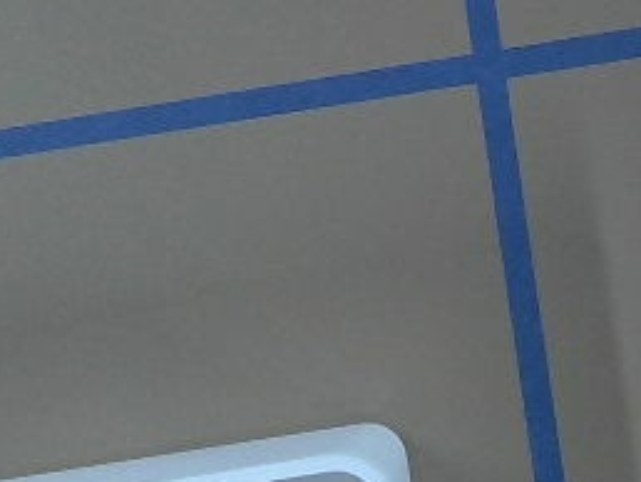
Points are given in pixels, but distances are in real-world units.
- point x=43, y=311 → point x=468, y=441 length: 14.9 cm
- point x=306, y=150 distance from point x=142, y=438: 11.1 cm
- point x=488, y=147 ↔ point x=73, y=319 distance: 15.1 cm
- camera depth of point x=73, y=319: 40.3 cm
- point x=488, y=147 depth value: 38.2 cm
- sensor-to-point x=142, y=438 distance: 40.0 cm
- camera range to point x=43, y=311: 40.5 cm
- depth to point x=373, y=344: 38.9 cm
